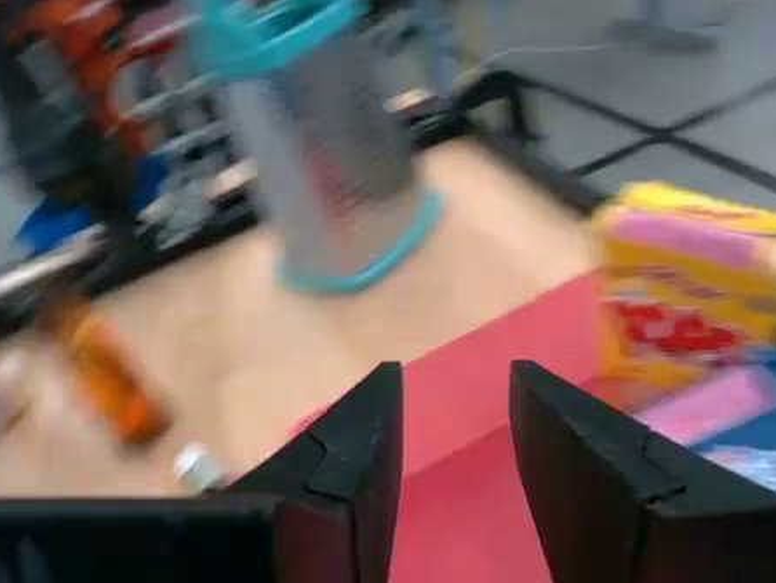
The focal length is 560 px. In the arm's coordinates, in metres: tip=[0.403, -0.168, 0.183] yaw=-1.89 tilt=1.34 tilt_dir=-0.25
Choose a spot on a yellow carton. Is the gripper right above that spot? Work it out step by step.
Yellow carton: at (691, 301)
Going straight down, the gripper lands: below the image
Offset right in the image ≈ 0.086 m
Offset up in the image ≈ 0.098 m
Image right, in the arm's axes = (cos(yaw), sin(yaw)) = (cos(-1.89), sin(-1.89)) = (-0.314, -0.949)
Image up, in the arm's axes = (-sin(yaw), cos(yaw)) = (0.949, -0.314)
Move = offset right × image right + offset up × image up = 0.086 × (-0.314, -0.949) + 0.098 × (0.949, -0.314) = (0.066, -0.112) m
Goal = tip + move = (0.403, -0.168) + (0.066, -0.112) = (0.469, -0.280) m
Length of the move = √(0.066² + (-0.112)²) = 0.130 m
Lined up (within 0.02 m)? 0.130 ≥ 0.02, so no
